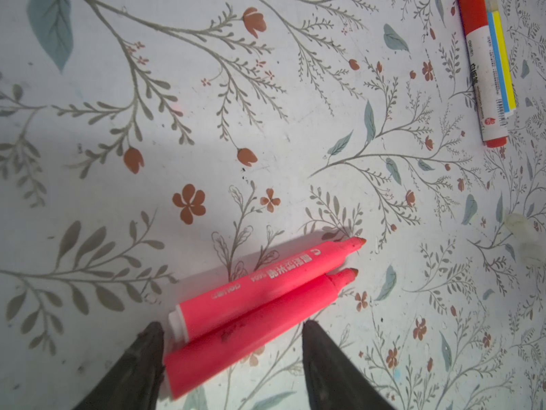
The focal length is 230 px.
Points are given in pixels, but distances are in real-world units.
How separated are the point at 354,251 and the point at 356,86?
0.109 m

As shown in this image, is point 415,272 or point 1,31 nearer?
point 1,31

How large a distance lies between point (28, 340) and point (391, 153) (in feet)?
0.761

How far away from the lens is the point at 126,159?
93mm

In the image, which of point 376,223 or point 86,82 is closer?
point 86,82

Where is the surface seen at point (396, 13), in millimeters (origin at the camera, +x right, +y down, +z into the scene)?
(98, -146, 205)

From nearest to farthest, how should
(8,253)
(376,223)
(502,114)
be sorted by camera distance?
(8,253) → (376,223) → (502,114)

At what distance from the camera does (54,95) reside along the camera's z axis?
0.079 meters

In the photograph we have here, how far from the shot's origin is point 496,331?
0.261 m

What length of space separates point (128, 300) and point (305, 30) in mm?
177

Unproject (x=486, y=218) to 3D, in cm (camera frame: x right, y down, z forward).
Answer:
(20.6, 1.3, 26.5)

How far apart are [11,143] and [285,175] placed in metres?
0.124

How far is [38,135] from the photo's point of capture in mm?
76

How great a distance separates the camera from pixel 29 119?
0.246ft

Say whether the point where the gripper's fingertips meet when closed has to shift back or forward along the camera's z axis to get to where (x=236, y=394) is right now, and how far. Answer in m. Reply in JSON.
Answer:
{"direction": "forward", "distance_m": 0.023}

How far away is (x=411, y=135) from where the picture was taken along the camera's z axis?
8.12 inches

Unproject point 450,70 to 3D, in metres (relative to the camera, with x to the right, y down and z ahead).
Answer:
(0.163, -0.118, 0.245)

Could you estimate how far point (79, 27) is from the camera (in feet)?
0.279

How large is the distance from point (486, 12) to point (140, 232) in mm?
352

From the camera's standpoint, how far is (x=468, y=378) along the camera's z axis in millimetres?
230

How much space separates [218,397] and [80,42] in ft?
0.541

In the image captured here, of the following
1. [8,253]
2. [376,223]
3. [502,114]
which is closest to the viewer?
[8,253]

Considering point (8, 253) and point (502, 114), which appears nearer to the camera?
point (8, 253)

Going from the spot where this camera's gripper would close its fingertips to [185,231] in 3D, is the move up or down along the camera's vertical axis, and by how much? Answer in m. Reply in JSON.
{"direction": "up", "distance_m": 0.038}

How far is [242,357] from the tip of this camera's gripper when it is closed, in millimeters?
20

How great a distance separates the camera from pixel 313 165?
150 millimetres

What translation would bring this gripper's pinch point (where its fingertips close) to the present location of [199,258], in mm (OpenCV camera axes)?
(-20, -26, 16)
